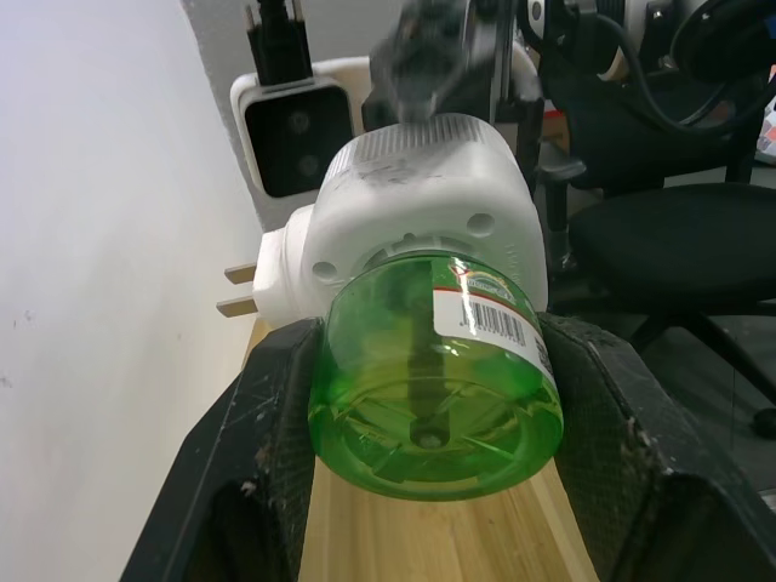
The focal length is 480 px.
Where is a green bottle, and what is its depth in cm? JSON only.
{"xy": [434, 406], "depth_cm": 7.7}
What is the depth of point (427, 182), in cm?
9.8
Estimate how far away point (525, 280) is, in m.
0.11
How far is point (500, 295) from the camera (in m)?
0.08
